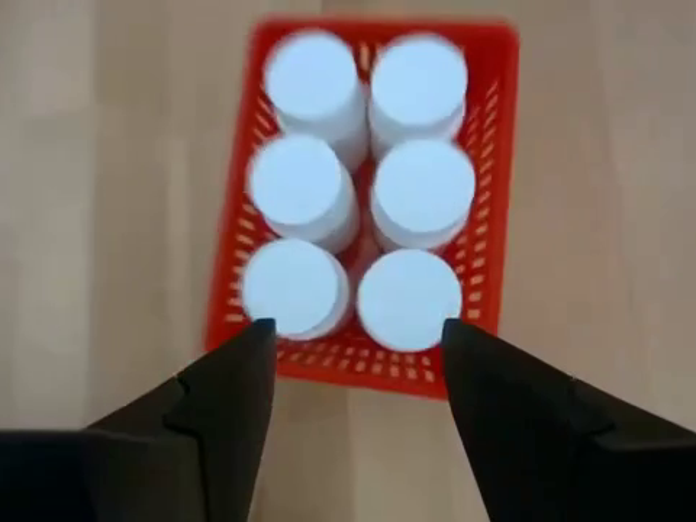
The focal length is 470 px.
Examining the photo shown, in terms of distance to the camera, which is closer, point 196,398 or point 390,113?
point 196,398

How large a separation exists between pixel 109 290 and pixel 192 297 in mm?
49

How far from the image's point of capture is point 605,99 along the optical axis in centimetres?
24.1

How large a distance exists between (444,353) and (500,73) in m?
0.13

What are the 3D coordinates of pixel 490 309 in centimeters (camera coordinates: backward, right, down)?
(-17.8, 5.3, 1.8)

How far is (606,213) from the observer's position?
233 millimetres

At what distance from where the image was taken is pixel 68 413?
0.24 m

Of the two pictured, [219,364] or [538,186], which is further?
[538,186]

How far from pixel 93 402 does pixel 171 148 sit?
14.6 centimetres

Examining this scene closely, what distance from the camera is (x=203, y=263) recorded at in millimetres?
248

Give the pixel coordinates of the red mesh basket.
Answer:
(489, 174)

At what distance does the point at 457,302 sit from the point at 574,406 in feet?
0.32

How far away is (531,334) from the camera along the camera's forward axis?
22.9cm

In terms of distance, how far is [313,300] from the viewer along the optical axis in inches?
6.61

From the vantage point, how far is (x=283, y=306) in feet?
0.55

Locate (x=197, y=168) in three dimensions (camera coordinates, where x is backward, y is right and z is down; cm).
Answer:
(-25.6, -8.4, -5.1)

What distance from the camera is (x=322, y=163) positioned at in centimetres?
17.5

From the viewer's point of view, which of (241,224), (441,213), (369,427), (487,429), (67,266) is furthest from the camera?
(67,266)
